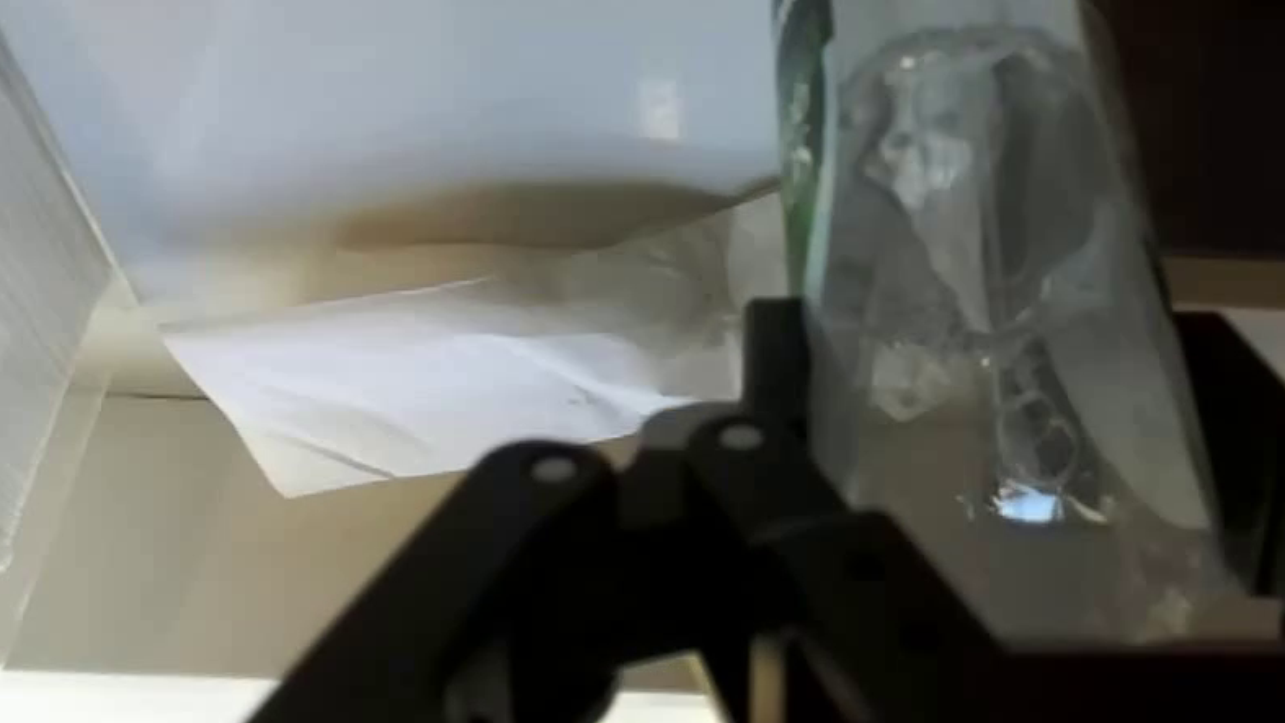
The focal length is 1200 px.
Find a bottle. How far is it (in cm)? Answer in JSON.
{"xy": [1004, 423], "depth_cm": 14.2}
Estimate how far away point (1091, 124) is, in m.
0.158
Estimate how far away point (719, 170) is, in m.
0.332
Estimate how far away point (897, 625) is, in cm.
8.9
